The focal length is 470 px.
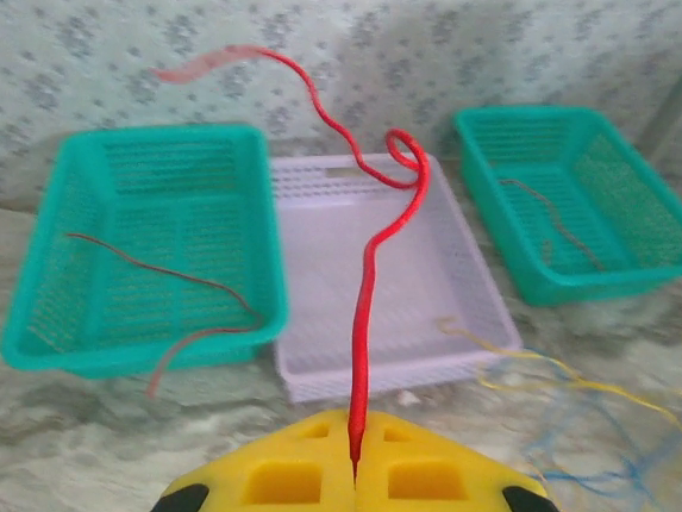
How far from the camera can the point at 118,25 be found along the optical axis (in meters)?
0.543

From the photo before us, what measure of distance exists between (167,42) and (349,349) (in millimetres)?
432

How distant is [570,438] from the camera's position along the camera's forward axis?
1.669 feet

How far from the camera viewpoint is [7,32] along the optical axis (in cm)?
52.3

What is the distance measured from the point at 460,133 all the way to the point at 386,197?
6.35 inches

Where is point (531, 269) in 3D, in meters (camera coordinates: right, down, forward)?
(0.234, 0.017, 0.570)

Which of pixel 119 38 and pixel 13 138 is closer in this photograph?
pixel 119 38

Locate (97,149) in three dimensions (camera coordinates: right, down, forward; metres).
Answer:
(-0.326, -0.142, 0.627)

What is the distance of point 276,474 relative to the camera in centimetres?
7.1

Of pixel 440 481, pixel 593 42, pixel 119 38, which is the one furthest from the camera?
pixel 593 42

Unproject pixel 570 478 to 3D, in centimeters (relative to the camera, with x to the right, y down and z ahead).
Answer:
(24.3, 23.5, 48.1)

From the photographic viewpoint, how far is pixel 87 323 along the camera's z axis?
0.549 meters

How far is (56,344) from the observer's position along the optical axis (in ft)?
1.584

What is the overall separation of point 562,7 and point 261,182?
19.53 inches

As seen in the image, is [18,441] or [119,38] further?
[119,38]

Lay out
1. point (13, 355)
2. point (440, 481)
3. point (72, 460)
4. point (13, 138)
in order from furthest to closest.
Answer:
point (13, 138) > point (72, 460) > point (13, 355) > point (440, 481)

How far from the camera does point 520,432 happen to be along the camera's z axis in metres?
0.510

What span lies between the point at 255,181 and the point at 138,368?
278mm

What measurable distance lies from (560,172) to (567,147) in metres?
0.044

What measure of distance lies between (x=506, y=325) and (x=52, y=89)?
1.998ft

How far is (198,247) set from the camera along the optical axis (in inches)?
25.26

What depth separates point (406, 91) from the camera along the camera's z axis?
702 millimetres

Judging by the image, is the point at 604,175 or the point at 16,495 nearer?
the point at 16,495
